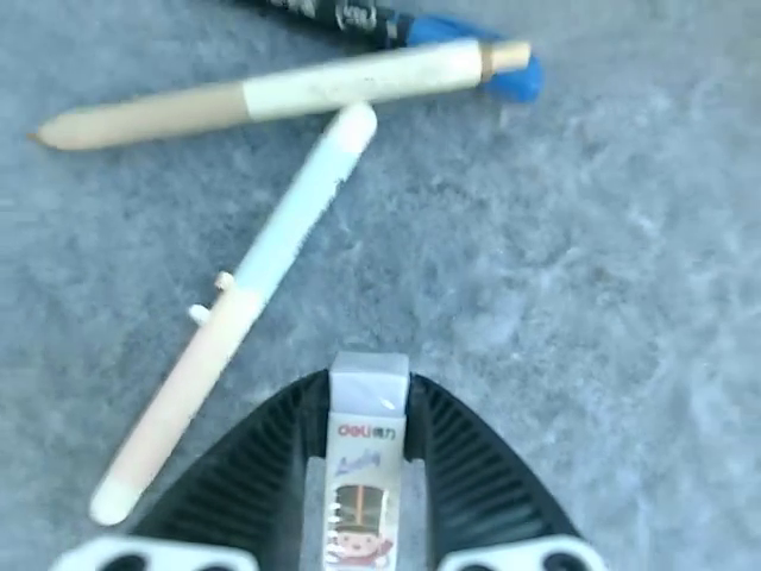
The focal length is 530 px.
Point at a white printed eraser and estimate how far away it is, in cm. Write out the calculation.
Location: (370, 434)
Edges: (326, 460), (400, 464)
Apparent size = √((400 − 326)² + (464 − 460)²) = 74 px
Actual size ≈ 1.6 cm
Depth = focal length × actual size / apparent size = 530 × 1.6 / 74 = 11.5 cm
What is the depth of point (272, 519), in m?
0.084
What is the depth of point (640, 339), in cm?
16.7
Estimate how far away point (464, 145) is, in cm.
16.6
